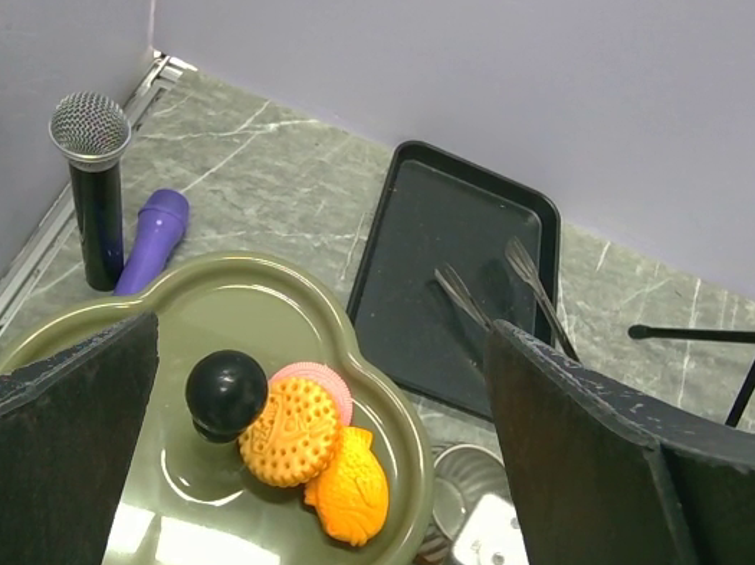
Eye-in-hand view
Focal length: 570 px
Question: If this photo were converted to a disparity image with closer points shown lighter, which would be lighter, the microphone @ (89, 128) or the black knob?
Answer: the black knob

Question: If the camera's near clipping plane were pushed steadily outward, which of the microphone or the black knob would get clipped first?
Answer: the black knob

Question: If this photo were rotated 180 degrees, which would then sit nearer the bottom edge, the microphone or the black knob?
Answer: the microphone

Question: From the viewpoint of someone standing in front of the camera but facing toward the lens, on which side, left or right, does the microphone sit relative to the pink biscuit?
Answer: right

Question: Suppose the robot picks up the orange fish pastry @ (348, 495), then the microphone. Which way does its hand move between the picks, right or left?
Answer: left

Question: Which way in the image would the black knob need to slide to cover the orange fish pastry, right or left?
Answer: right

